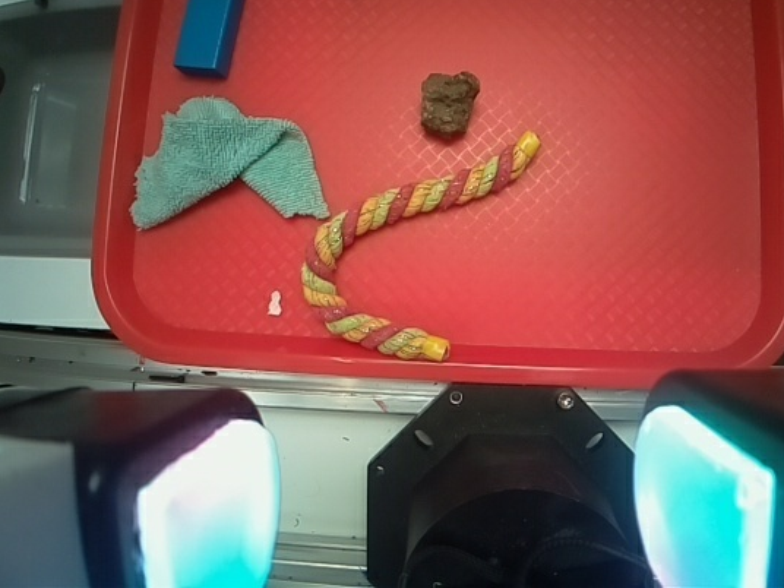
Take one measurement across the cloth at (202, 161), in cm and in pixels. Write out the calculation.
True size ≈ 10.8 cm
Endpoints: (141, 165), (312, 155)
Size in pixels = √((312 - 141)² + (165 - 155)²) = 171 px
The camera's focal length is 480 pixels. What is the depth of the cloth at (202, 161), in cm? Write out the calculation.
Distance from the camera = focal length · true size / size in pixels = 480 · 10.8 / 171 = 30.3 cm
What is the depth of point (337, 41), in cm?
29.9
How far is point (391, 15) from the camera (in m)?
0.298
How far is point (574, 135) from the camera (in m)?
0.290
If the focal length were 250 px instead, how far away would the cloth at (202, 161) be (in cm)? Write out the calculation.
Distance from the camera = focal length · true size / size in pixels = 250 · 10.8 / 171 = 15.8 cm
